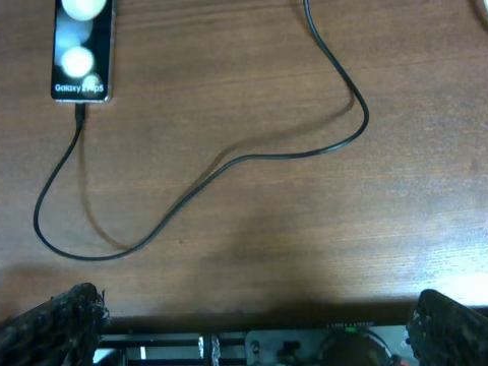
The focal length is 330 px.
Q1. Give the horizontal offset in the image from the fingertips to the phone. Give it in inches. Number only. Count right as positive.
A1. -7.8

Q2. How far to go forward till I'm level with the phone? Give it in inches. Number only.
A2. 12.9

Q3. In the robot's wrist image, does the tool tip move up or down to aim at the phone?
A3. up

